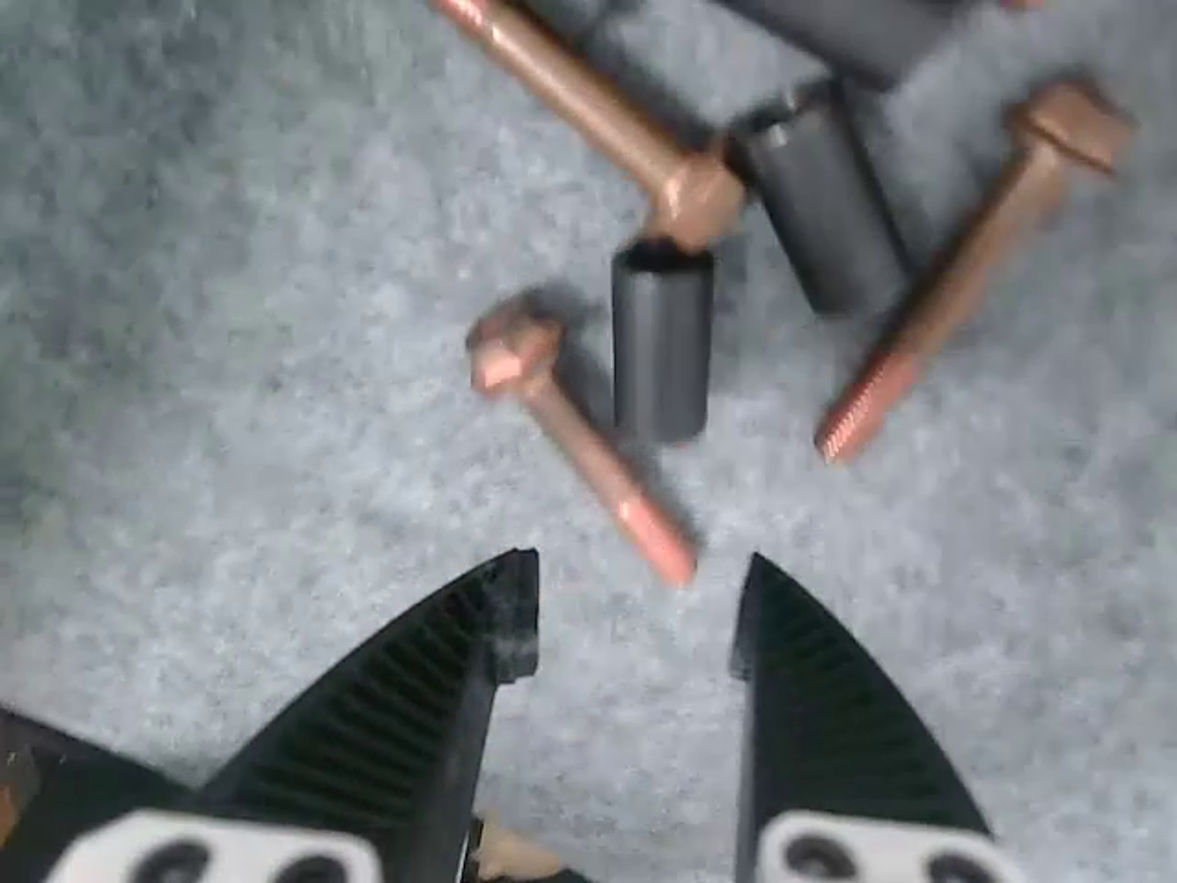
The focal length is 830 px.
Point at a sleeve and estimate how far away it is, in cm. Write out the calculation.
Location: (662, 343)
Edges: (613, 341), (710, 341)
Apparent size = 710 - 613 = 97 px
True size ≈ 1.7 cm
Depth = focal length * true size / apparent size = 830 * 1.7 / 97 = 14.5 cm
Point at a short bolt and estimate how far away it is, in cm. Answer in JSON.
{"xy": [580, 438], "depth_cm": 16.3}
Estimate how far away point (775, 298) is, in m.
0.16
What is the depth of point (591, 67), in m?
0.13
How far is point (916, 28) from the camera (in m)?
0.12
